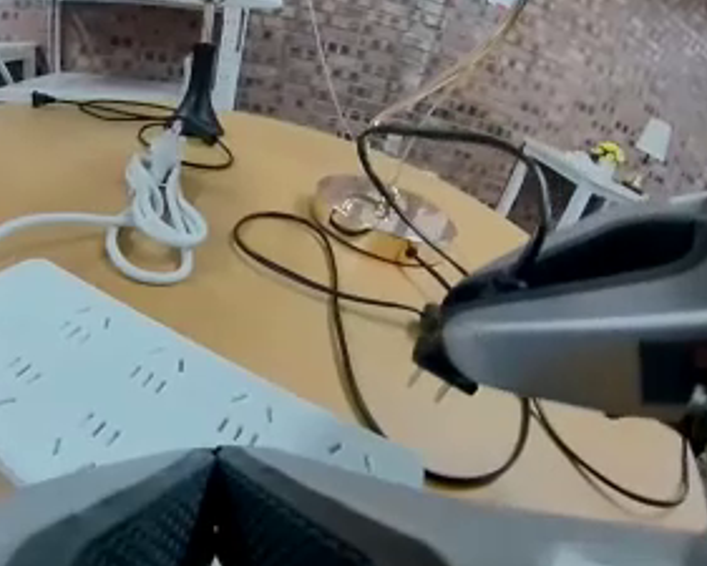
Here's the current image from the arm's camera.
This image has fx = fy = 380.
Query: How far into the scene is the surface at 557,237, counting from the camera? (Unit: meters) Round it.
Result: Roughly 0.16 m from the viewpoint.
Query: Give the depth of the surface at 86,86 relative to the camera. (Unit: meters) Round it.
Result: That's 1.16 m.
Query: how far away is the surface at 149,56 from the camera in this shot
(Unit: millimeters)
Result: It's about 1502 mm away.
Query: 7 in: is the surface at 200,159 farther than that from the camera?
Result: yes
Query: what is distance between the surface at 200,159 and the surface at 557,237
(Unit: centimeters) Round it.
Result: I get 40 cm.
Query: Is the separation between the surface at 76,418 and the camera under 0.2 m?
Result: yes
